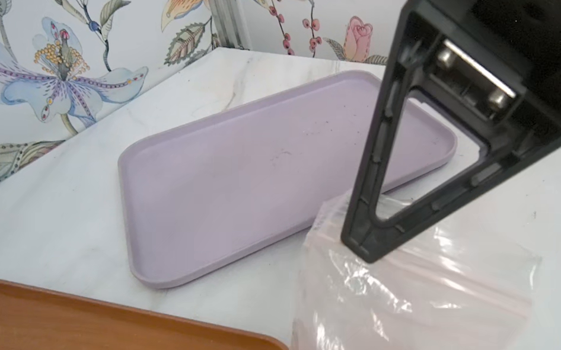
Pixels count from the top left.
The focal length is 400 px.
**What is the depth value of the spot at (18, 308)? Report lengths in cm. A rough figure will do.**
~34 centimetres

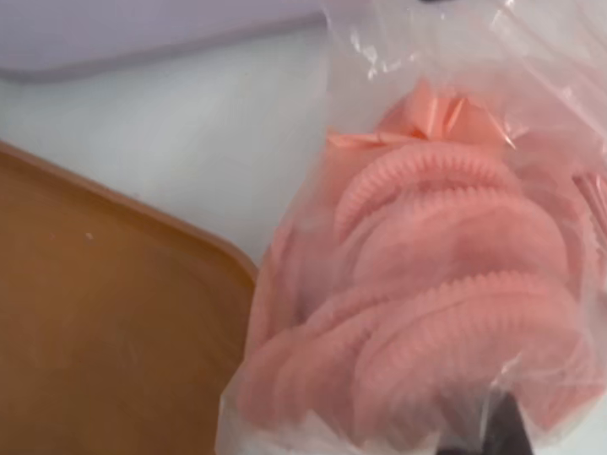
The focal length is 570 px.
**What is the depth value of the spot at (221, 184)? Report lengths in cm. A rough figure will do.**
~23 centimetres

